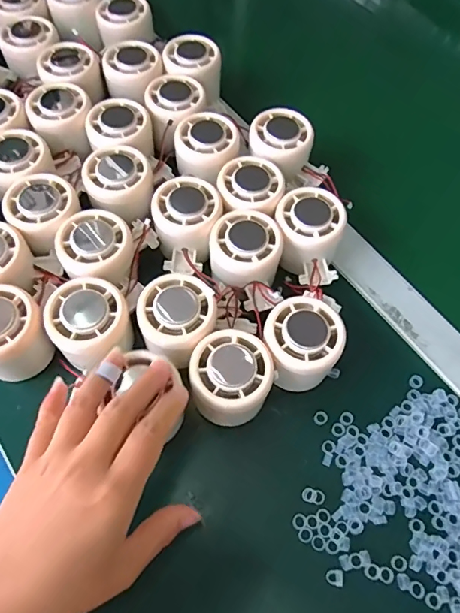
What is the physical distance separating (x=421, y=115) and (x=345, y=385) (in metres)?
0.695

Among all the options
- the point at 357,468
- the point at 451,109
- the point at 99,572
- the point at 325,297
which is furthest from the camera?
the point at 451,109

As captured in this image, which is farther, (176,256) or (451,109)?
(451,109)

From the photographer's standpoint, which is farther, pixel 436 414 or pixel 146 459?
pixel 436 414

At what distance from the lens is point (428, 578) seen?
12.06 inches

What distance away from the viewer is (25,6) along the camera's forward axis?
1.565 ft

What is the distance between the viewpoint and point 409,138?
0.890m

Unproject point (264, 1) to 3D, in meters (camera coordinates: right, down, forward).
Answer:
(0.071, -0.639, 0.988)

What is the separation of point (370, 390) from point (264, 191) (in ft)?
0.585

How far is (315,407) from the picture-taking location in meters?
0.356

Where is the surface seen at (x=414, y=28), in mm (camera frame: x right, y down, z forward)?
(310, -467, 793)

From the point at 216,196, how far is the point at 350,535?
26.6 cm

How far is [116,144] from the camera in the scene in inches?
15.60

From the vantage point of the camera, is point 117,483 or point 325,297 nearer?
point 117,483

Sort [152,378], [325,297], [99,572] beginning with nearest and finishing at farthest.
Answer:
[99,572] → [152,378] → [325,297]

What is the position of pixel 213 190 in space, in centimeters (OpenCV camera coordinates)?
(-1.4, -9.4, 38.2)

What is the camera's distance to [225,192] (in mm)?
384

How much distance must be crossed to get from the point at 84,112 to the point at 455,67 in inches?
26.66

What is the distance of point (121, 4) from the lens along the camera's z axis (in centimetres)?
48.5

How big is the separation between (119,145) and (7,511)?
0.285 m

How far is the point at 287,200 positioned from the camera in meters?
0.380

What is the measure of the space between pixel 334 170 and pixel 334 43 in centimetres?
23.3

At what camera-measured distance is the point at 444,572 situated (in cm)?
30.7
